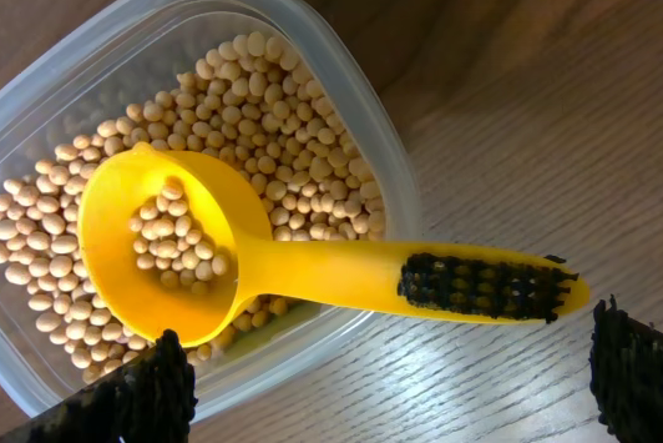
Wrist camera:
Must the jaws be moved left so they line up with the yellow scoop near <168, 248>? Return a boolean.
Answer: True
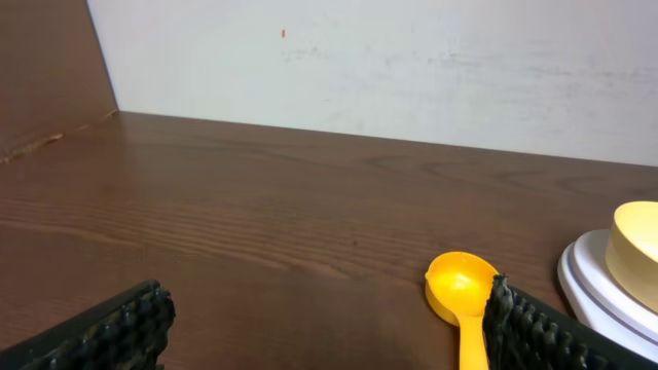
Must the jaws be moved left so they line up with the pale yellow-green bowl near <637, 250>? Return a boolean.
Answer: False
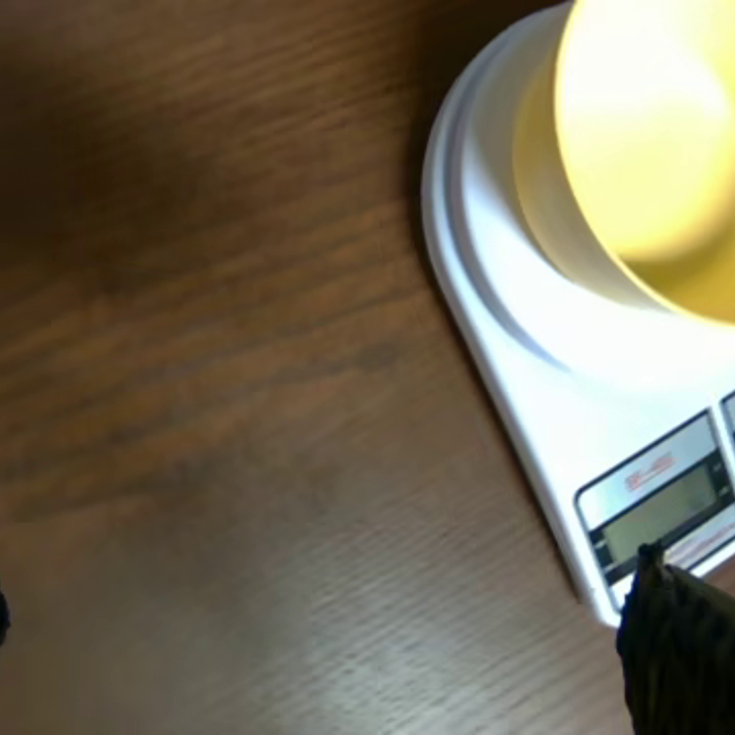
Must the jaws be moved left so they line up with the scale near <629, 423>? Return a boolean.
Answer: False
